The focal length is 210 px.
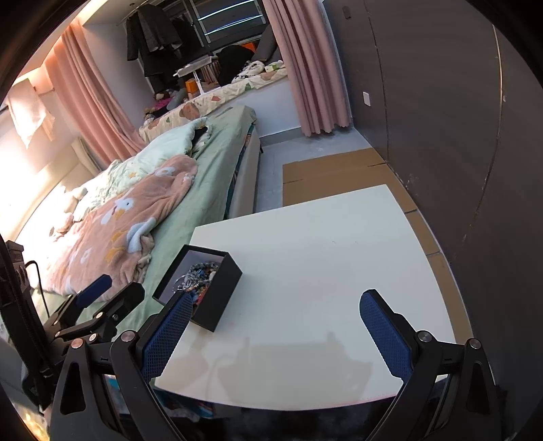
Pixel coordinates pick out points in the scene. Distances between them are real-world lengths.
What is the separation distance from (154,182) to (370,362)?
0.764m

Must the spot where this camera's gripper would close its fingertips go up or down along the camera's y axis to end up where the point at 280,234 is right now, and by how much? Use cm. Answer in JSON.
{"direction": "up", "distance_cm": 3.6}

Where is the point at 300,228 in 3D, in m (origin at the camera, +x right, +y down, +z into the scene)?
(0.046, -0.010, 0.379)

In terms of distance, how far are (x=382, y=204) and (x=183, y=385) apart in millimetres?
455

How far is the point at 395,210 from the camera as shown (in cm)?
32.9

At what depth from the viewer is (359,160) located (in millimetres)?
1220

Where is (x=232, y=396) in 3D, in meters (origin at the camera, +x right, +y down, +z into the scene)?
(-0.055, 0.213, 0.210)

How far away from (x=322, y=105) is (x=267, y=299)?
1547 millimetres

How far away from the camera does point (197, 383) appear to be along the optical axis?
0.759 feet

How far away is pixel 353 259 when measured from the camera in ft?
0.992

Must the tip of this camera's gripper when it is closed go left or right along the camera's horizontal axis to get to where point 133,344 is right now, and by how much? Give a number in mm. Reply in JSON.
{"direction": "left", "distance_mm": 57}

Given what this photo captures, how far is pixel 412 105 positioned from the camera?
0.592 m

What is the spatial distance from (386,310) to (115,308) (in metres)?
0.177

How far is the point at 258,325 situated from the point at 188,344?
0.123m

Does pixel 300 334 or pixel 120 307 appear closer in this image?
pixel 120 307

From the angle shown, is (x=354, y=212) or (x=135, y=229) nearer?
(x=354, y=212)

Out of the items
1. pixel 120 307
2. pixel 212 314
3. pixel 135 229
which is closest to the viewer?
pixel 120 307

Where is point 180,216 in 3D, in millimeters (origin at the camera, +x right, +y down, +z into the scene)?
(-269, -49, 552)

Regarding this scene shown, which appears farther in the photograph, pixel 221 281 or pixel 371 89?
pixel 371 89

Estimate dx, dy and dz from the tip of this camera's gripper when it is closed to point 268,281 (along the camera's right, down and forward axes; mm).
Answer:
(-12, 38, 197)

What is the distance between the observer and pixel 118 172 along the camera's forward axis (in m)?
0.997

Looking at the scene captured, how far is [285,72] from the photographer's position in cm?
126.9

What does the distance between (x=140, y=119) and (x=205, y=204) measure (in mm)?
2018

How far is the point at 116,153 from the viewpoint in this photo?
5.264 feet

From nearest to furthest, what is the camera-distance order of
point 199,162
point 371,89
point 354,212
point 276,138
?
point 354,212
point 199,162
point 371,89
point 276,138

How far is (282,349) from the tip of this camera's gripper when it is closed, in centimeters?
16.3

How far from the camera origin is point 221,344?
27.0cm
